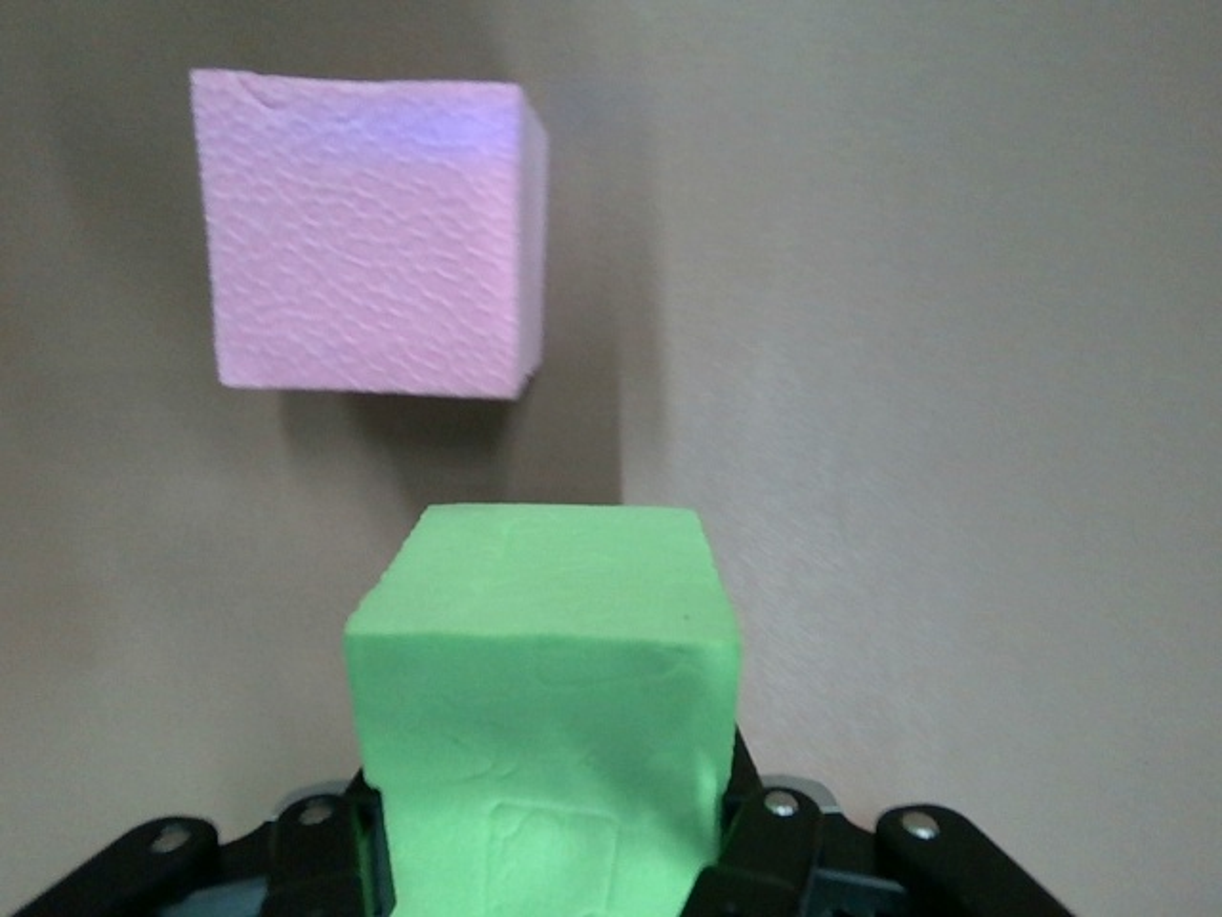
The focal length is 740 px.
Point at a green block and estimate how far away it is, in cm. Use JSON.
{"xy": [541, 650], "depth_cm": 10.6}
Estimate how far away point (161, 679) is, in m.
0.24
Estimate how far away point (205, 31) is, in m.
0.19
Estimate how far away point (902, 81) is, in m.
0.19
